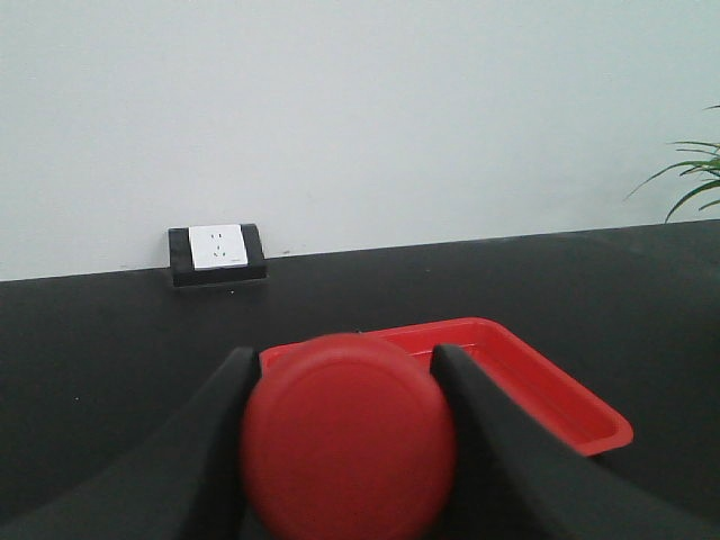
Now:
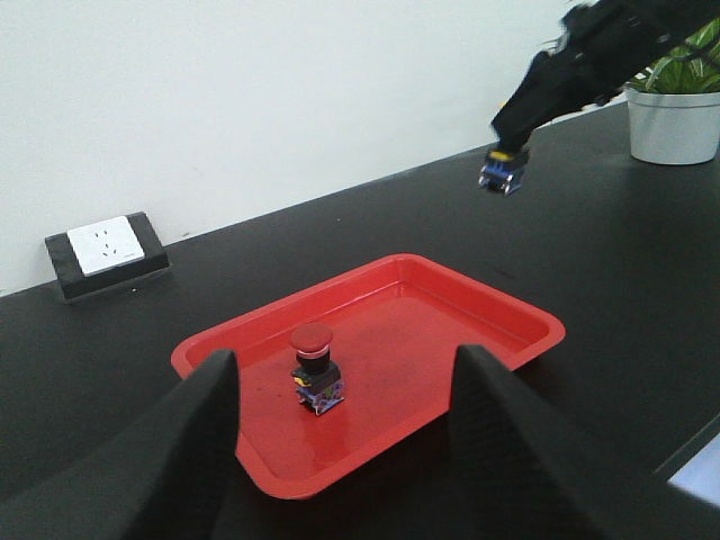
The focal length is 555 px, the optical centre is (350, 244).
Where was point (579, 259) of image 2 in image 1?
[665, 367]
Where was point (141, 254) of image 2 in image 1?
[245, 262]
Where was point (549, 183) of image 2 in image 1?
[650, 283]
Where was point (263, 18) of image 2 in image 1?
[402, 74]
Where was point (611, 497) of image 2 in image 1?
on the gripper
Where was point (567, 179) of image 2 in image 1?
[670, 283]
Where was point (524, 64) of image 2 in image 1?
[648, 159]
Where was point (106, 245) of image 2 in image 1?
[218, 247]
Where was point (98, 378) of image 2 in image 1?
[188, 363]
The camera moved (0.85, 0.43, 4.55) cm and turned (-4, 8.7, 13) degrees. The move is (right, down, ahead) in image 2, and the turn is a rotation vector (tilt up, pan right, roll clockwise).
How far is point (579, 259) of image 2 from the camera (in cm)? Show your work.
In image 1: (665, 367)
Lens distortion: small
With the camera's turn undone = (665, 367) rotated by (4, -8.7, -13) degrees = (574, 261)
Disparity in x = 574 - 579 = -5 px, too small to triangulate
Estimated depth ~ 72.7 cm
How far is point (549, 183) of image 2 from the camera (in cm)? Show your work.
In image 1: (650, 283)
Lens distortion: small
With the camera's turn undone = (650, 283) rotated by (4, -8.7, -13) degrees = (546, 188)
Disparity in y = 188 - 183 = 5 px, too small to triangulate
Estimated depth ~ 99.8 cm
